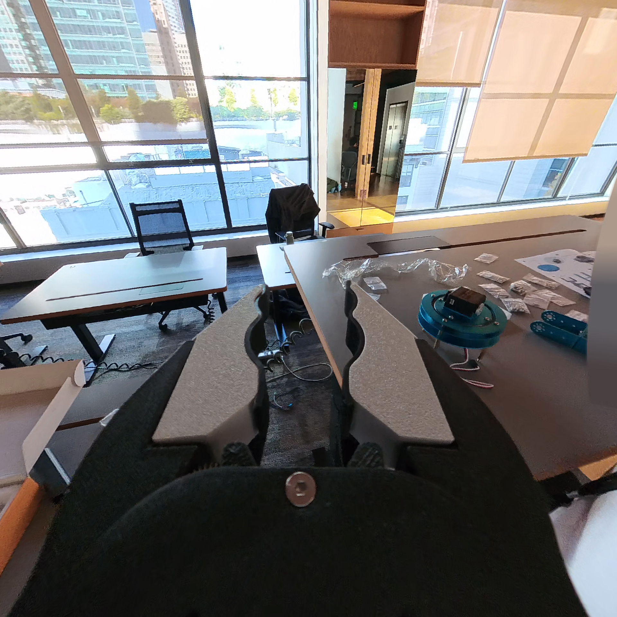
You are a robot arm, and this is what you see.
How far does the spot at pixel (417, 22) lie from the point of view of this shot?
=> 2.51 m.
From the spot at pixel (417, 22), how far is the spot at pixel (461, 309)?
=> 3.58 m.
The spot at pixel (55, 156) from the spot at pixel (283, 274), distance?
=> 3.07 m.
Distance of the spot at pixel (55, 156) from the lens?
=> 2.79 m.
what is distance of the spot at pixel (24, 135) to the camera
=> 2.64 m.
